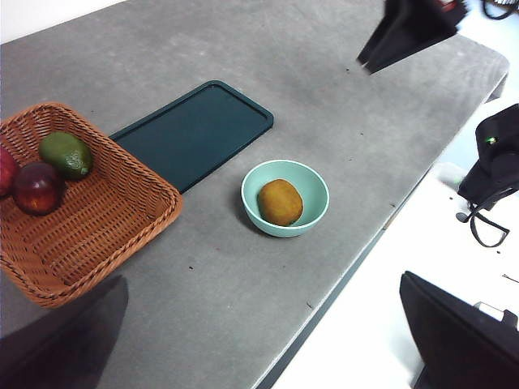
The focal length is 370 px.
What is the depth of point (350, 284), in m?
0.49
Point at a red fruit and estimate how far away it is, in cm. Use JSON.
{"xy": [38, 188], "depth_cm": 45.5}
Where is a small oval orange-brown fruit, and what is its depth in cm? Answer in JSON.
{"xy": [280, 202], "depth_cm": 50.3}
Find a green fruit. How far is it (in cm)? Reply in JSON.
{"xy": [62, 150], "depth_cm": 49.3}
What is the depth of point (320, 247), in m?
0.51
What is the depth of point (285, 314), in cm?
45.0
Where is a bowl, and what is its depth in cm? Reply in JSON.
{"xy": [310, 185], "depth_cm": 53.2}
